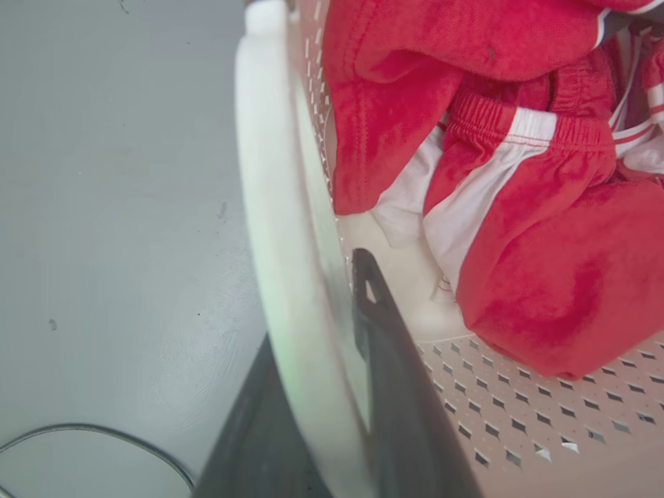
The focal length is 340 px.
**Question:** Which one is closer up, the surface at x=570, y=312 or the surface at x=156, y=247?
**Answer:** the surface at x=570, y=312

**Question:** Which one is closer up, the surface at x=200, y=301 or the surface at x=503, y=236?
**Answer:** the surface at x=503, y=236

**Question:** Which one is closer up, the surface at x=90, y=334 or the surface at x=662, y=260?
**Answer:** the surface at x=662, y=260

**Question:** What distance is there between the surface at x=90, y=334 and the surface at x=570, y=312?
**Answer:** 489mm

